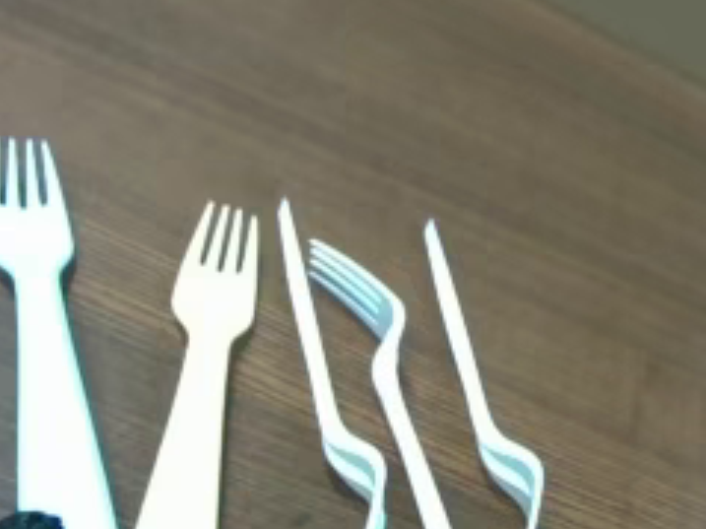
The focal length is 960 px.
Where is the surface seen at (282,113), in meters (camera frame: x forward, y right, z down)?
(0.416, -0.028, -0.064)

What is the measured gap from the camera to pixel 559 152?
0.472 metres

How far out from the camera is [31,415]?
276 mm

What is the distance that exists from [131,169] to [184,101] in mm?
49

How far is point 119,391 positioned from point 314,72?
0.660 ft

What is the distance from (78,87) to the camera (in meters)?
0.386

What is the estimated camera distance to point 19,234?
0.320m

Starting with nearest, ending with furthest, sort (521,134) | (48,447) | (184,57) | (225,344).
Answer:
1. (48,447)
2. (225,344)
3. (184,57)
4. (521,134)

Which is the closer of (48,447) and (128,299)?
(48,447)

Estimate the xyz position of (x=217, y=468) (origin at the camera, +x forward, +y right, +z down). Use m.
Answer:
(0.284, -0.036, 0.057)

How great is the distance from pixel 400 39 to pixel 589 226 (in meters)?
0.143

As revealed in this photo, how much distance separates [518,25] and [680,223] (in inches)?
6.63

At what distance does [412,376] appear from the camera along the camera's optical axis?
13.16 inches

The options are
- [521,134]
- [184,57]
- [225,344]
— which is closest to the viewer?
[225,344]

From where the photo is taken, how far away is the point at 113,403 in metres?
0.292

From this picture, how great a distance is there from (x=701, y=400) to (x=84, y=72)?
0.275m

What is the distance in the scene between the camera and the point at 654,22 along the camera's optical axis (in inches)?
22.43

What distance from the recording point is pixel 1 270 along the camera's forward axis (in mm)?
312

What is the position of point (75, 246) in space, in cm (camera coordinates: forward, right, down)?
(32.9, -8.6, -0.6)

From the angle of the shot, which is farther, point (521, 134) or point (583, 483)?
point (521, 134)

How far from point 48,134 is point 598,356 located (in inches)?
8.59

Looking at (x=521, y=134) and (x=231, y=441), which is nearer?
(x=231, y=441)

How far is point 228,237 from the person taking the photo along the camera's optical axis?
35.3 centimetres
